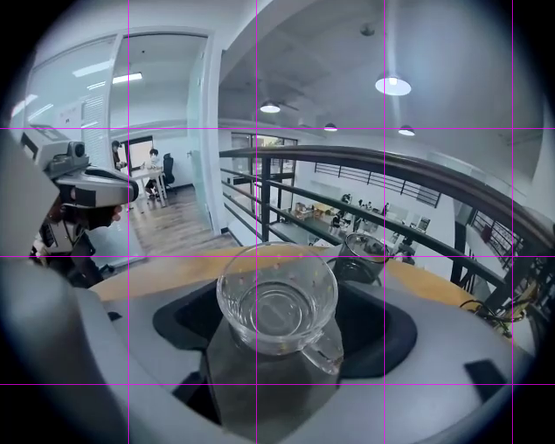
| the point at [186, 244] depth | 1.5 m |
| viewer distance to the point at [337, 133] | 5.0 m |
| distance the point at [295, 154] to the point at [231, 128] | 4.5 m |
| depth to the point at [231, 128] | 3.7 m |
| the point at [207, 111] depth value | 1.0 m |
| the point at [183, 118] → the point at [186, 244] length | 4.0 m |
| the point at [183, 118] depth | 2.8 m |
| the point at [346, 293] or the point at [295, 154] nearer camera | the point at [346, 293] |
